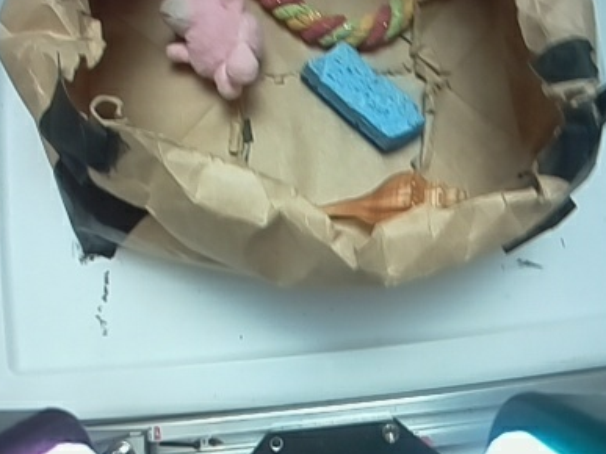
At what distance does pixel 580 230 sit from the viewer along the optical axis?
0.30 m

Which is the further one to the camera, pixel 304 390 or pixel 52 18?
pixel 304 390

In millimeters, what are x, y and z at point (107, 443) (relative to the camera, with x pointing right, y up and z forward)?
(-108, -120, 272)

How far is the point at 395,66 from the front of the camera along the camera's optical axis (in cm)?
30.8

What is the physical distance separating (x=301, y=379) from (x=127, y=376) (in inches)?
3.84

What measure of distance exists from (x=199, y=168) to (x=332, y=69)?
0.13m

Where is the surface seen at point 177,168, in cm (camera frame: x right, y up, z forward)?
(-4.5, 2.1, 18.6)

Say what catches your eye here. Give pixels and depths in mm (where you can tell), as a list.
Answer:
- paper bag (270, 212)
- pink bunny (212, 21): 273 mm

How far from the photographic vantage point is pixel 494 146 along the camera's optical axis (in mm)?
298

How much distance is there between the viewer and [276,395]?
0.920 feet

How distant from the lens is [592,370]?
288 millimetres

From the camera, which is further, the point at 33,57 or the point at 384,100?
the point at 384,100

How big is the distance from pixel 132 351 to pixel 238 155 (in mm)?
126

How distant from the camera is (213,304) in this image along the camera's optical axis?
0.942 ft

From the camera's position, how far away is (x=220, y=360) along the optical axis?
283 millimetres

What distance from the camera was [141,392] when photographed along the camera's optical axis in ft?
0.92

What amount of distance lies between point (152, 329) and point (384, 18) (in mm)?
223
